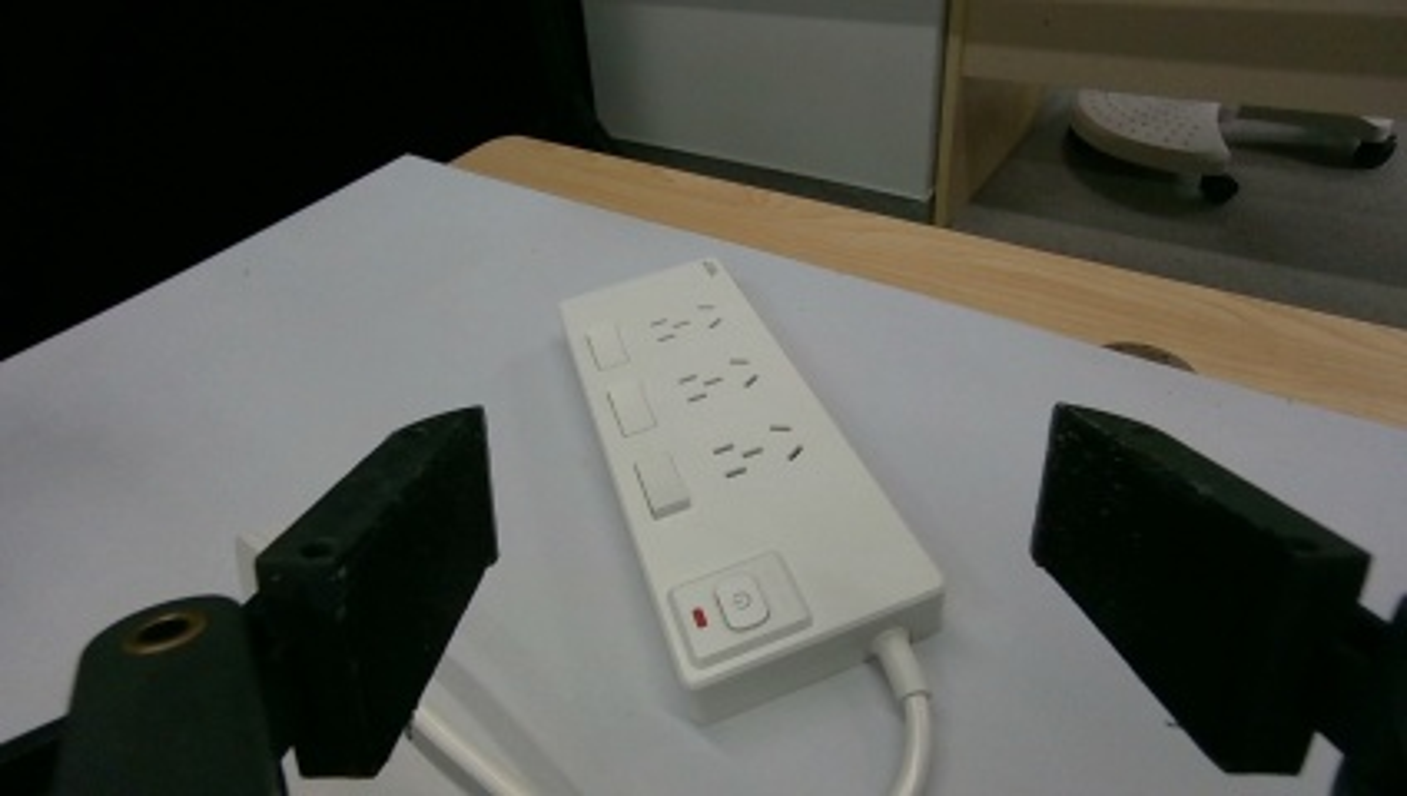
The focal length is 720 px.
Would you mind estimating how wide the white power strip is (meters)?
About 0.083 metres across.

